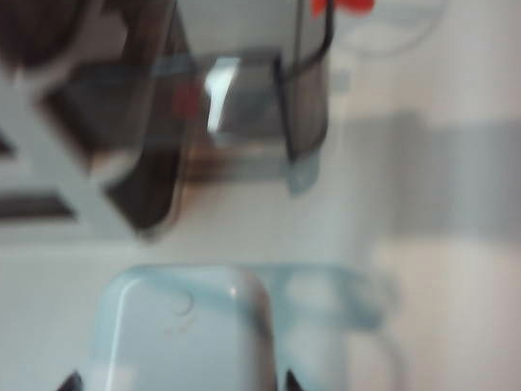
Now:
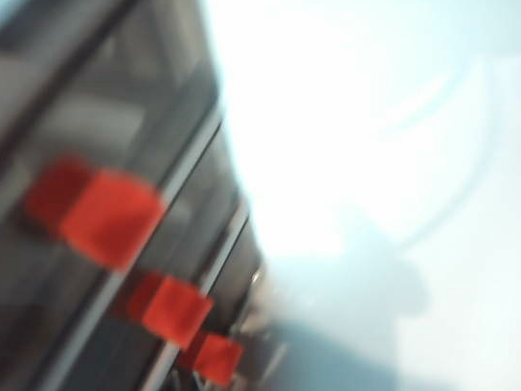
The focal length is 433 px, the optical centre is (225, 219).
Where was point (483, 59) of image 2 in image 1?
out of view
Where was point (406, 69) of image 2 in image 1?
out of view
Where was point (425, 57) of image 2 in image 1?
out of view
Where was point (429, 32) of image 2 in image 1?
out of view
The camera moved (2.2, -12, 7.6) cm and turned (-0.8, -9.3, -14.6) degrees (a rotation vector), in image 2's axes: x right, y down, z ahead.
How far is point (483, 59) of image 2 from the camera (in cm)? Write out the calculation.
Same point in image 1: out of view, so can't triangulate
Estimated depth ≈ 24.8 cm
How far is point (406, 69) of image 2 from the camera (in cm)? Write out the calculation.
Same point in image 1: out of view, so can't triangulate
Estimated depth ≈ 25.7 cm
